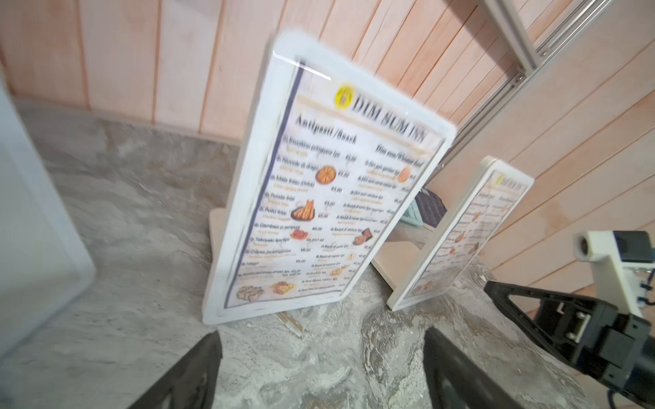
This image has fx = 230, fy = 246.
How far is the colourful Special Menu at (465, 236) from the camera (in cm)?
29.6
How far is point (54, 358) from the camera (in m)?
0.150
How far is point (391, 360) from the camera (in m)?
0.273
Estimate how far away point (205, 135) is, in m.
0.373
